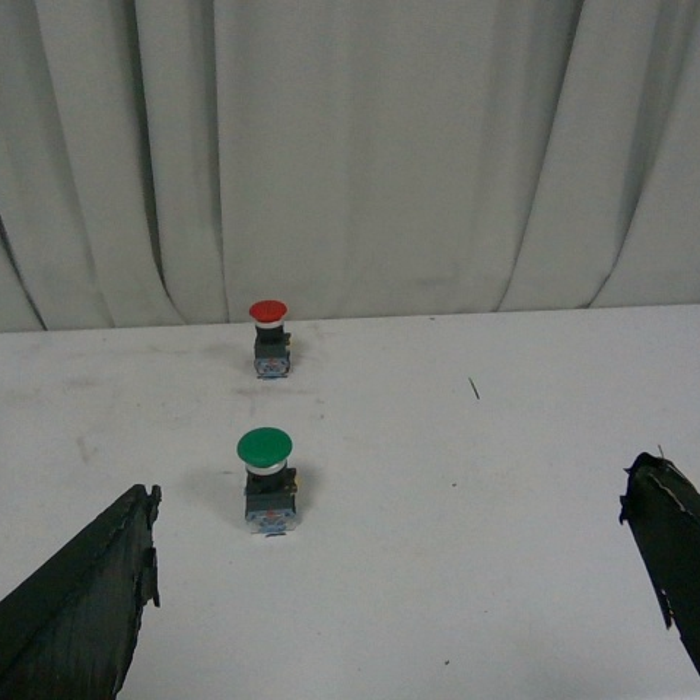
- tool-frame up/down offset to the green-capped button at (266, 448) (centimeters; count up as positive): -18.6
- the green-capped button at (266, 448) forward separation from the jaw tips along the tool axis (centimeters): 24.0
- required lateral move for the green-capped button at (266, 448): left
